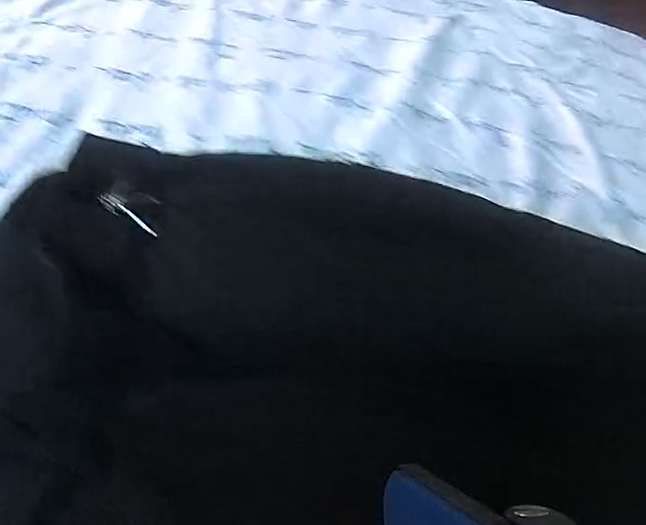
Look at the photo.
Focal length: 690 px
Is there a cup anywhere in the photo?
No, there isn't.
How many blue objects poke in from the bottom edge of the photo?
One
Measure the straight-line distance from the spot at [283, 439] to the black pants at [370, 351]. Use centimetres.
5.3
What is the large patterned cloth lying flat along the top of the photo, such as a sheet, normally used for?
It is normally used to cover a surface such as a bed or table.
